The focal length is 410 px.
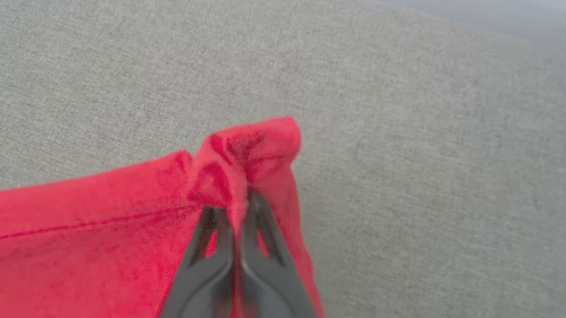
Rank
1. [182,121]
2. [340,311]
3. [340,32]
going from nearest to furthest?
[340,311]
[182,121]
[340,32]

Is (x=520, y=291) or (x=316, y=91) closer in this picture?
(x=520, y=291)

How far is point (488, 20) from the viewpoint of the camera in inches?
17.63

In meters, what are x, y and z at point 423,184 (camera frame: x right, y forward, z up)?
(0.078, 0.240, -0.014)

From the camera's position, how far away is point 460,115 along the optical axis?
0.263 m

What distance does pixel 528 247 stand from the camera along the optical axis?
23.2cm

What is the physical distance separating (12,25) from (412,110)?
0.889 feet

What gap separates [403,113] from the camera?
0.850 ft

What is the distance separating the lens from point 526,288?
0.735ft

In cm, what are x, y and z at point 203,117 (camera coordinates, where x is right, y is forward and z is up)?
(-4.9, 24.5, 2.6)

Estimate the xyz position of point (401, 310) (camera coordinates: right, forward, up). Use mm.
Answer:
(60, 213, -77)

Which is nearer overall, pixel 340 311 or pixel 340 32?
pixel 340 311

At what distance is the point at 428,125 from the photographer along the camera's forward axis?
0.257m

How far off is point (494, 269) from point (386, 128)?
0.314 ft

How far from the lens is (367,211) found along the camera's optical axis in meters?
0.231

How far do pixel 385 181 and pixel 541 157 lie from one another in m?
0.095

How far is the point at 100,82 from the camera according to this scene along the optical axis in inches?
9.87

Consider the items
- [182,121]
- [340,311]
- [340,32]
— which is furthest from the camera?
[340,32]

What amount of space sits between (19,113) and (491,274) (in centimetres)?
28.7

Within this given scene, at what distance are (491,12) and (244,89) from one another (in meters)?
0.311

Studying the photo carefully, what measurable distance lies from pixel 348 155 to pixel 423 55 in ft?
0.299

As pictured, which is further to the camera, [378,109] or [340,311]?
[378,109]

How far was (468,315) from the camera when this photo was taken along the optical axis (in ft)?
0.708
